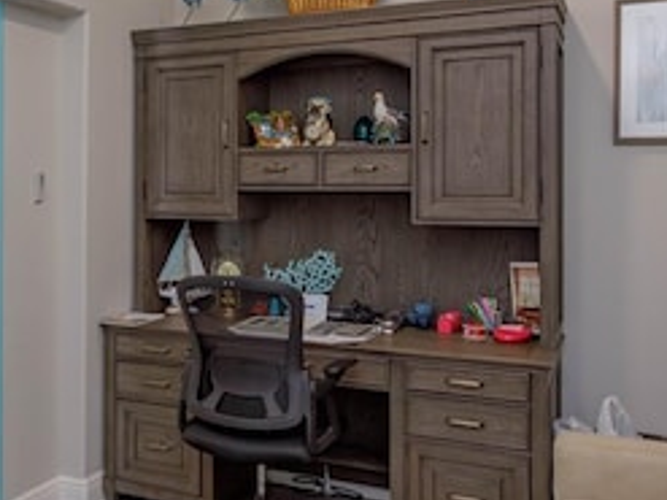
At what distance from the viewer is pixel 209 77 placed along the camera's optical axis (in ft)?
11.8

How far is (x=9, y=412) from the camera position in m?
3.15

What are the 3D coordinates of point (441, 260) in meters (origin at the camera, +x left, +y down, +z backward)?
(-0.42, 0.04, -3.72)

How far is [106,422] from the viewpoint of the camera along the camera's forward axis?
140 inches

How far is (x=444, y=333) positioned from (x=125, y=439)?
1367 millimetres

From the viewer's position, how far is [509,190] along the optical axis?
10.7 ft

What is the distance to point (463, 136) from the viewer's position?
3.29m

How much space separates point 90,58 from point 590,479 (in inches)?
92.1

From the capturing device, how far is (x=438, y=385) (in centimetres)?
314

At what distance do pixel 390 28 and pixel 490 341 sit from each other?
48.3 inches

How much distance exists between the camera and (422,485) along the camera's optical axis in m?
3.18

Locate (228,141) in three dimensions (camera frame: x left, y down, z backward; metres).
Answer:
(0.45, -0.45, -3.57)

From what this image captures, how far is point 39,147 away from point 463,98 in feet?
5.35

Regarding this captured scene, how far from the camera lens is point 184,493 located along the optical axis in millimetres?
3445

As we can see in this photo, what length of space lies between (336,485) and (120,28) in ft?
7.26

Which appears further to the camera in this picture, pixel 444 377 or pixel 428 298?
pixel 428 298

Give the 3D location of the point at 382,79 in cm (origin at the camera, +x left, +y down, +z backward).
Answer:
(-18, -72, -375)

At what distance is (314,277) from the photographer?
3.82 metres

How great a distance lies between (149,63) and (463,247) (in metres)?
1.53
